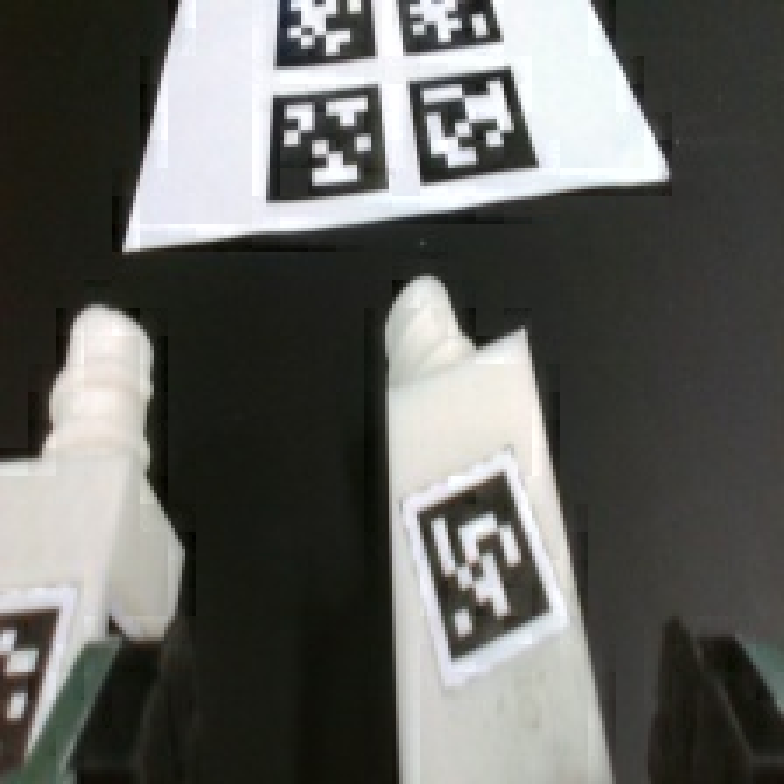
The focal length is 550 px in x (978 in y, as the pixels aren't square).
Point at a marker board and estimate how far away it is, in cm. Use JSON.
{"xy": [386, 106], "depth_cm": 24.6}
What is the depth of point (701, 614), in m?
0.14
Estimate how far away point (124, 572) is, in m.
0.12
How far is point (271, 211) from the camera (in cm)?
21.5
